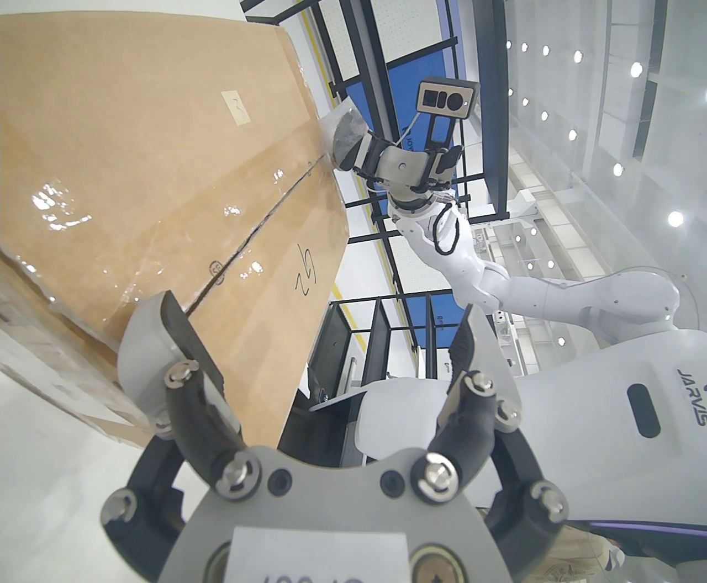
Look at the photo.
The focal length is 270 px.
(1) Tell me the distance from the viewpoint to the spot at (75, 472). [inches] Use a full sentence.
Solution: Along the camera's viewing axis, the spot at (75, 472) is 7.3 in out.
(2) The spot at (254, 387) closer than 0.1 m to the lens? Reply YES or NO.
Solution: NO
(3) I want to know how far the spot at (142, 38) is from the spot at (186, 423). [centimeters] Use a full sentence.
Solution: Going straight from the spot at (142, 38) to the spot at (186, 423) covers 17.0 cm.
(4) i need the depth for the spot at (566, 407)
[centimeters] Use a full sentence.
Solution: The camera sees the spot at (566, 407) at a depth of 36.0 cm.
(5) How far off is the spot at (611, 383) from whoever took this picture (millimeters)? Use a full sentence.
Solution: The camera is separated from the spot at (611, 383) by 336 mm.
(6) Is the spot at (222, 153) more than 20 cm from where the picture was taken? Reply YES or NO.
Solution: NO
